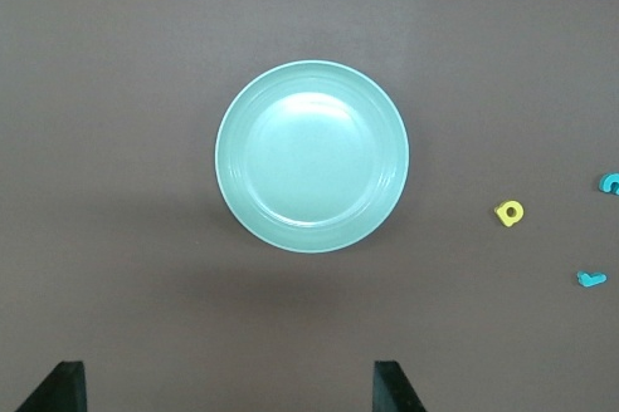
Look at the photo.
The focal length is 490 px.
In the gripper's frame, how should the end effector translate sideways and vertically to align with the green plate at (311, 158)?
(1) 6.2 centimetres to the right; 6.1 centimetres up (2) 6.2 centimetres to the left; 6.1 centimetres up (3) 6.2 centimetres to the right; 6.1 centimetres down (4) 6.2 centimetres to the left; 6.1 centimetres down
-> 1
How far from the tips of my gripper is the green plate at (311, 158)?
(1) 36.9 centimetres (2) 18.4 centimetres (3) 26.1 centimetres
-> 1
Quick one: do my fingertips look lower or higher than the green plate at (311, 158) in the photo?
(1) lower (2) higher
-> 1
